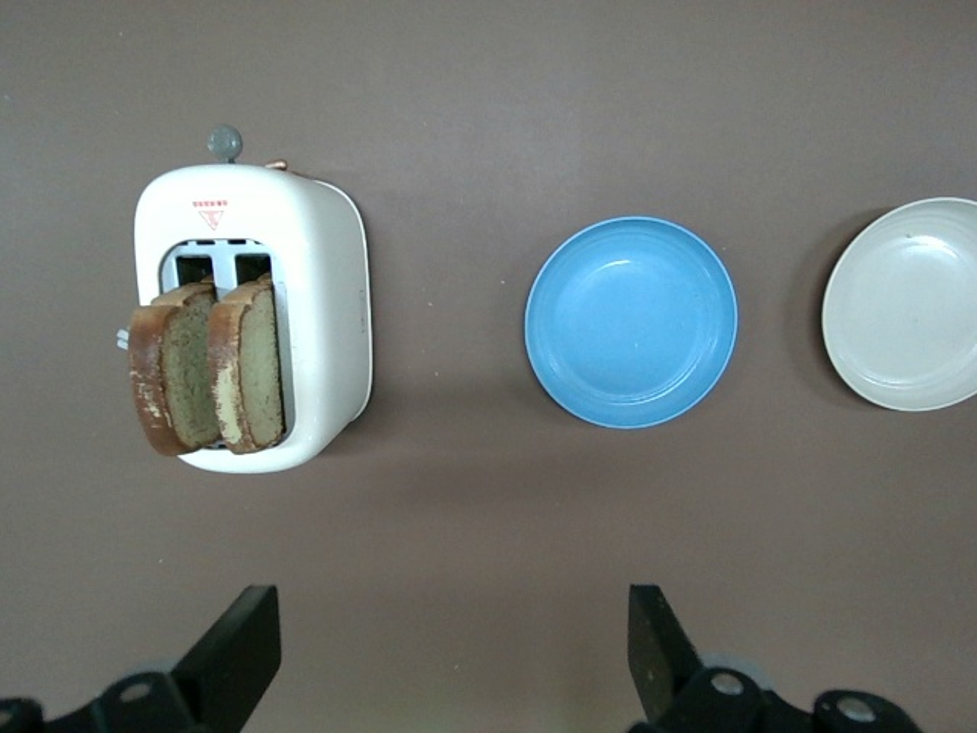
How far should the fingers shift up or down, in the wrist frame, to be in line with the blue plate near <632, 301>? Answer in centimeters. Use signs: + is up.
+9.4
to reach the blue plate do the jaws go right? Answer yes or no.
Yes
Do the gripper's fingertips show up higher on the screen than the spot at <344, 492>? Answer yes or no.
No
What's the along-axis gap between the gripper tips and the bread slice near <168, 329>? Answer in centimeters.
19.7
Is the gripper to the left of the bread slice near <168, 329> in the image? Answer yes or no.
No
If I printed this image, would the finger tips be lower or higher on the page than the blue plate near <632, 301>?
Lower
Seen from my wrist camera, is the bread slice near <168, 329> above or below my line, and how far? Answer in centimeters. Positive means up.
+7.2
